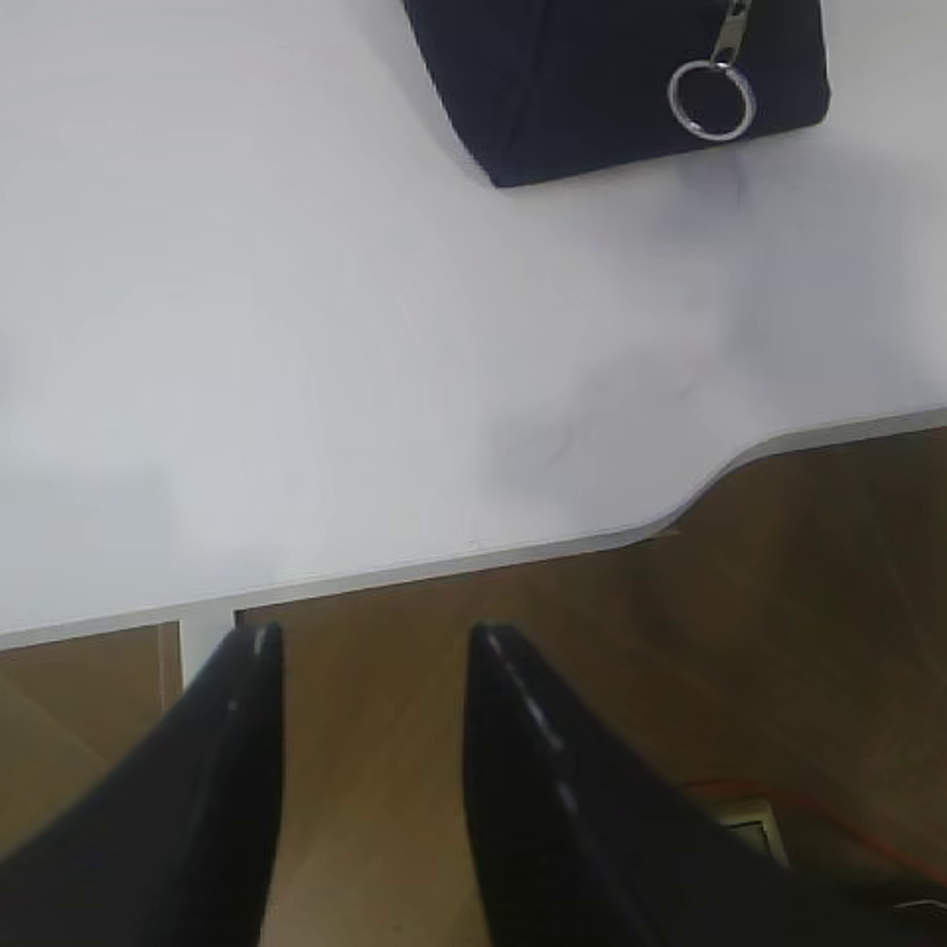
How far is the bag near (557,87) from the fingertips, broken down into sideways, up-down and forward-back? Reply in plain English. The move is 67 mm to the right, 69 mm up and 271 mm forward.
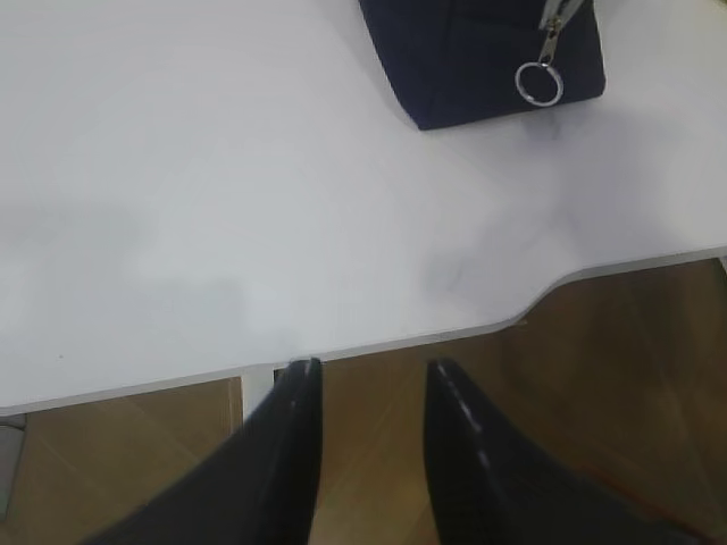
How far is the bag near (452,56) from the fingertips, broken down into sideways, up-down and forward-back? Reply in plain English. The move is 50 mm to the right, 66 mm up and 267 mm forward.
